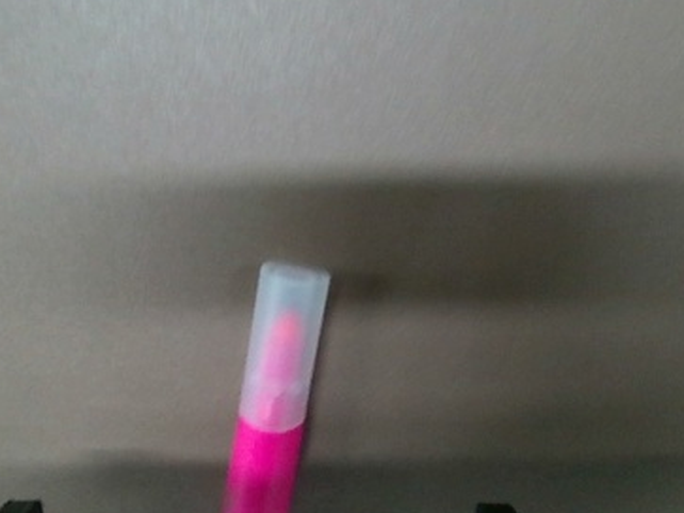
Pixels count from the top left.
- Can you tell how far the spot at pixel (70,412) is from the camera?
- 6.8 inches
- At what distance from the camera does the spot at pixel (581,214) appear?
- 6.4 inches
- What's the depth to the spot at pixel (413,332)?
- 6.7 inches
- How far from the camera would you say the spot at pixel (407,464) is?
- 7.0 inches
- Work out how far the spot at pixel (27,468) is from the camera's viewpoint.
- 7.0 inches
